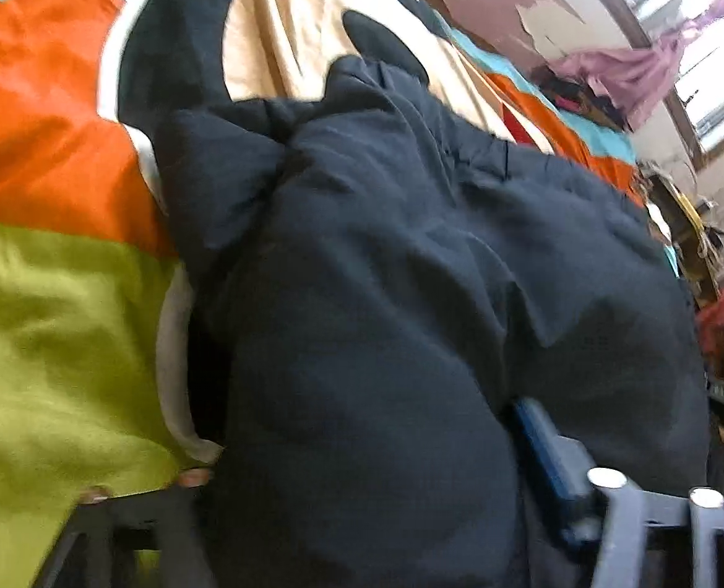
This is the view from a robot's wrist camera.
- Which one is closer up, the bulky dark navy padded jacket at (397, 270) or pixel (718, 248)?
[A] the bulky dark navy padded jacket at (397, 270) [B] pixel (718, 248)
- [A]
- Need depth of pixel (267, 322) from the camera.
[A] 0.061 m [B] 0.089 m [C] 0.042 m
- [B]
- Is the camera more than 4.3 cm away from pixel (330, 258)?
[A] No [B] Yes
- [B]
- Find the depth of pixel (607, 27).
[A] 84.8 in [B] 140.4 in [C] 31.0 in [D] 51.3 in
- [C]
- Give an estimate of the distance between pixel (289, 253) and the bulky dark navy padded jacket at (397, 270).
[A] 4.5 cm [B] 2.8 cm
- [B]
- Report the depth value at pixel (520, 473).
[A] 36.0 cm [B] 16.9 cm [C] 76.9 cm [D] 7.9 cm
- [D]
